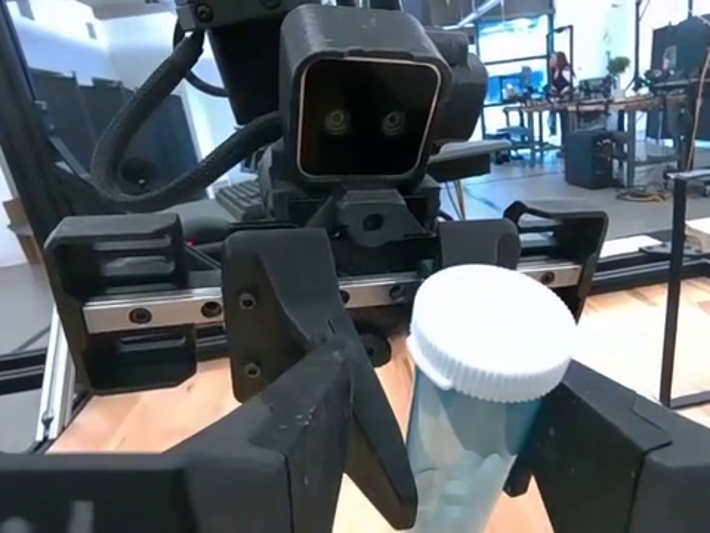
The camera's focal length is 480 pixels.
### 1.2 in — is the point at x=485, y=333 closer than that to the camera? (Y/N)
N

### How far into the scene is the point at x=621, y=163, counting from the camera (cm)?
423.9 cm.

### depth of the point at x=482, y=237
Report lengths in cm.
Estimated at 15.6 cm.

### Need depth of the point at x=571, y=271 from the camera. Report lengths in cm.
That's 18.6 cm.

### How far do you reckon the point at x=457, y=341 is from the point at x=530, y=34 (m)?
Around 5.240 m, point to point.

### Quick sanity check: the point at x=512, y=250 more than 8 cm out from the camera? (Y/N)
Y

